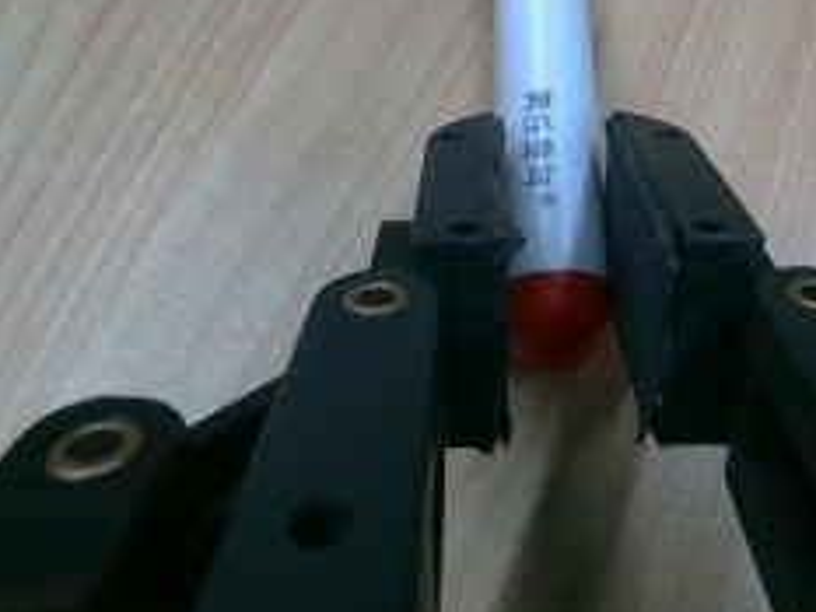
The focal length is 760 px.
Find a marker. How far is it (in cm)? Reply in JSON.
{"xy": [544, 54], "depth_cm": 10.5}
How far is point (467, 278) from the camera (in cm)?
7.5
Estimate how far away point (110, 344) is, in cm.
10.7
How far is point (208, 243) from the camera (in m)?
0.11
